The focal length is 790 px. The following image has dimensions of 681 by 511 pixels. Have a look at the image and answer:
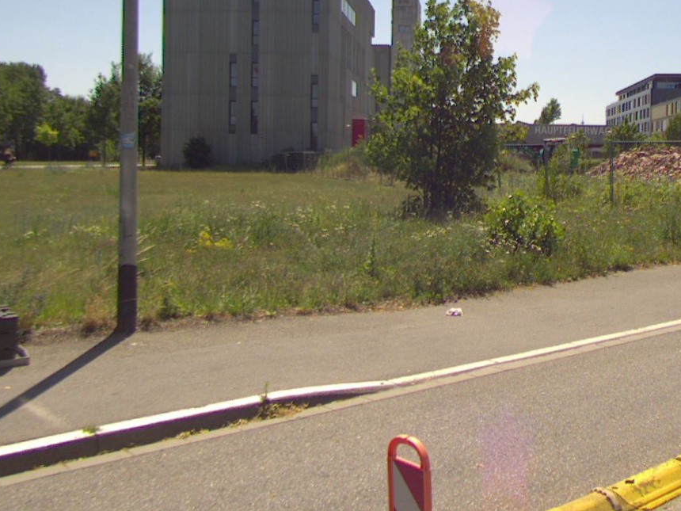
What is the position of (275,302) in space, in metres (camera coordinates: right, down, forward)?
(-0.60, 0.42, 7.84)

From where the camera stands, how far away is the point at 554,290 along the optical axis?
9168 millimetres

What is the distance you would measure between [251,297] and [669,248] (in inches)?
272

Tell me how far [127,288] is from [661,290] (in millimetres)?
5969

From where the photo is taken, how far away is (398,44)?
1809cm

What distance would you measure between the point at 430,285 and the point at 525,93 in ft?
33.7

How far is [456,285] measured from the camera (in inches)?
351

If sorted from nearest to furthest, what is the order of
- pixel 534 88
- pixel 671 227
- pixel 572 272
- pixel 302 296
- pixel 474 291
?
1. pixel 302 296
2. pixel 474 291
3. pixel 572 272
4. pixel 671 227
5. pixel 534 88

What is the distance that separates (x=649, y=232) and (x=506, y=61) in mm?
6456

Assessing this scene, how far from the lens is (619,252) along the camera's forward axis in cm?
1079

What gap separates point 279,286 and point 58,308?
6.94ft

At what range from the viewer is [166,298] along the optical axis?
737 centimetres

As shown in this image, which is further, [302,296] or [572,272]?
[572,272]

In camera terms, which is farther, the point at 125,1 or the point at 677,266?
the point at 677,266

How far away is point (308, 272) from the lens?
368 inches

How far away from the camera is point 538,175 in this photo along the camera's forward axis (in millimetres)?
25981

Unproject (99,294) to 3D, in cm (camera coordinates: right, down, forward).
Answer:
(-217, 32, 765)

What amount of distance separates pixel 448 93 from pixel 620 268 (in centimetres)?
923

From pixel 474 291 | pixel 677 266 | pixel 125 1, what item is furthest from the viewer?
pixel 677 266

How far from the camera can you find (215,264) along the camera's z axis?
9.10 metres

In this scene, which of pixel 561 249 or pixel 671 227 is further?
pixel 671 227

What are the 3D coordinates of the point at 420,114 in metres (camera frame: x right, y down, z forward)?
(1.93, -3.24, 18.56)

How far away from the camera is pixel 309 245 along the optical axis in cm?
1234
